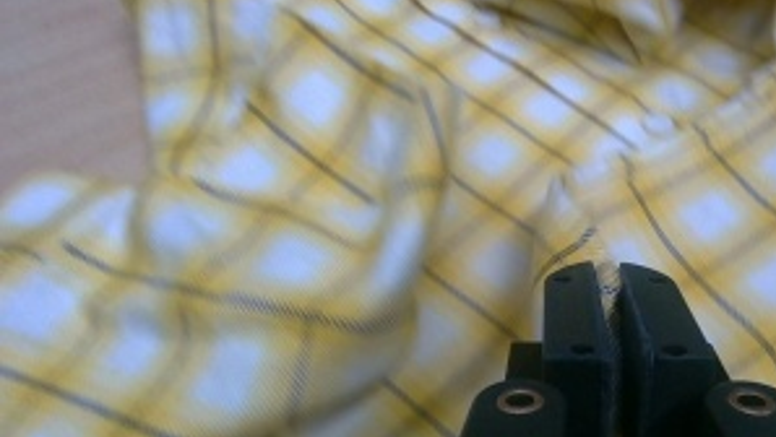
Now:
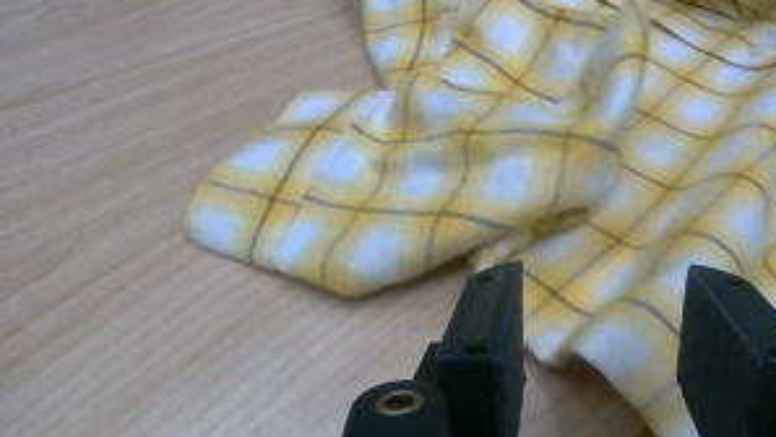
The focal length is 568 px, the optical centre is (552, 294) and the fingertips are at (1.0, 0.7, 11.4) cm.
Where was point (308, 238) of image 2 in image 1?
out of view
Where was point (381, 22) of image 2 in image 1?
[162, 66]
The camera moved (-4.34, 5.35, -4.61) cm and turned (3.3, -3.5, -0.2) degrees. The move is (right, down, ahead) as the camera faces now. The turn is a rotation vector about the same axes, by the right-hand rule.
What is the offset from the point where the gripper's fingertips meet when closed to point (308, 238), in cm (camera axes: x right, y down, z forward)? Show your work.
Same point in image 1: out of view, so can't triangulate
Estimated depth ~ 17.0 cm
Right of the camera = (x - centre x) * depth / focal length = (308 - 552) * 17.0 / 568 = -7.3 cm
Down from the camera = (y - centre y) * depth / focal length = (238 - 294) * 17.0 / 568 = -1.7 cm
From the fingertips = (right, down, depth) - fingertips = (-7.3, -1.7, 17.0) - (1.0, 0.7, 11.4) = (-8.3, -2.4, 5.6) cm
If I closed now, would that point be between the fingertips? no
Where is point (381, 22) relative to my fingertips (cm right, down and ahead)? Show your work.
Same point in image 1: (162, 66)
Lens distortion: small
Without the rotation = (162, 66) rotated by (-3.3, 3.5, 0.2) degrees = (219, 110)
Shift in x = 219 - 381 = -162 px
Pixels from centre = 219 - 552 = -333 px
Depth = (focal length * move right - pixels from centre * move ahead) / shift = (568 * (-4.34) - (-333) * (-4.61)) / (-162) = (-2465.12 - 1535.13) / (-162) = -4000.25 / (-162) = 24.7 cm
Right of the camera = (x - centre x) * depth / focal length = (381 - 552) * 24.7 / 568 = -7.4 cm
Down from the camera = (y - centre y) * depth / focal length = (22 - 294) * 24.7 / 568 = -11.8 cm
From the fingertips = (right, down, depth) - fingertips = (-7.4, -11.8, 24.7) - (1.0, 0.7, 11.4) = (-8.4, -12.5, 13.3) cm
If I closed now, would that point be between the fingertips? no
